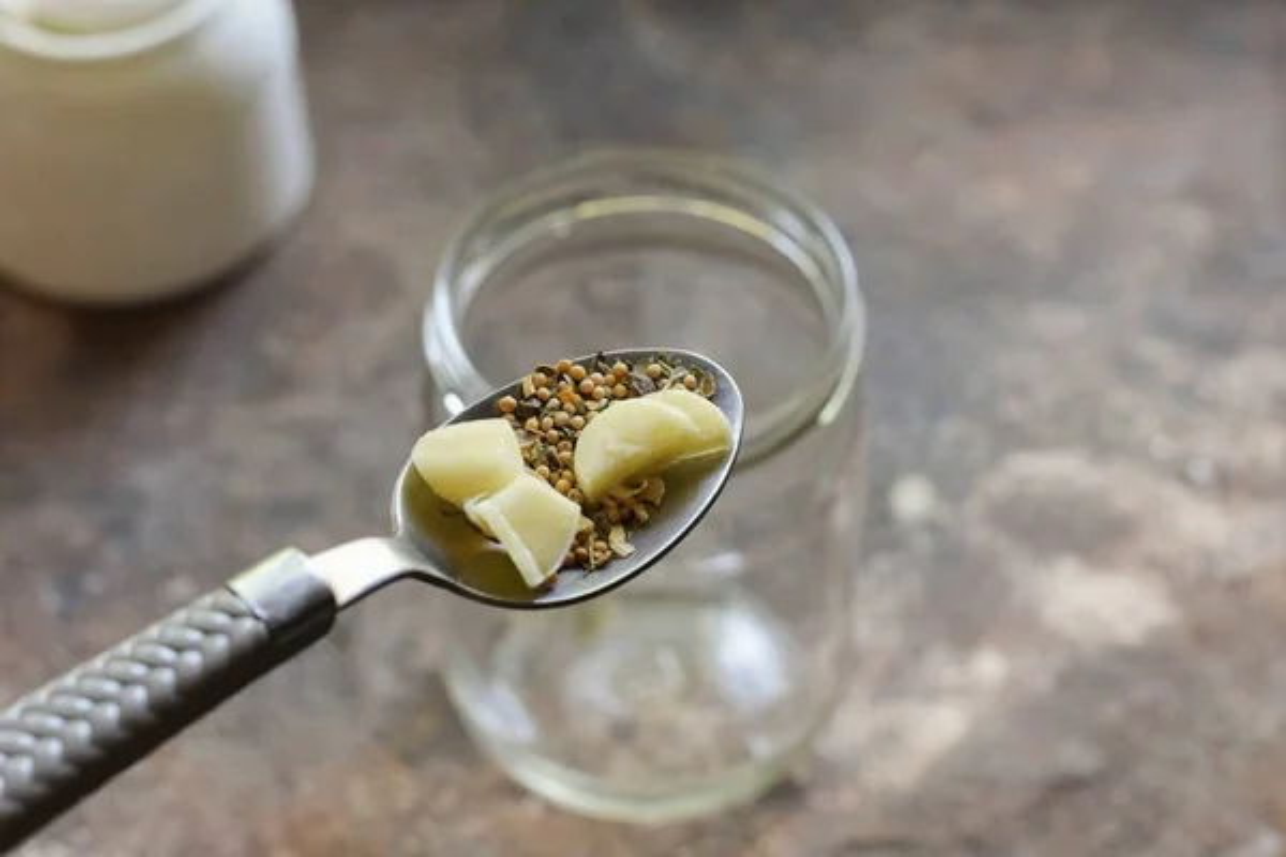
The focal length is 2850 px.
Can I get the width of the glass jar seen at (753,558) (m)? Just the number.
0.08

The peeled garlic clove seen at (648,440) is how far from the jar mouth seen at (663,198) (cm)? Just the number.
11

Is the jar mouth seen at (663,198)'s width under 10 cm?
Yes.

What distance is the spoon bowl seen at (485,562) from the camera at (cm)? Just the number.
41

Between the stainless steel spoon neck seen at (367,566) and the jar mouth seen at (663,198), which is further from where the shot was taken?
jar mouth

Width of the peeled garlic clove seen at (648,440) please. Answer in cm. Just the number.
1

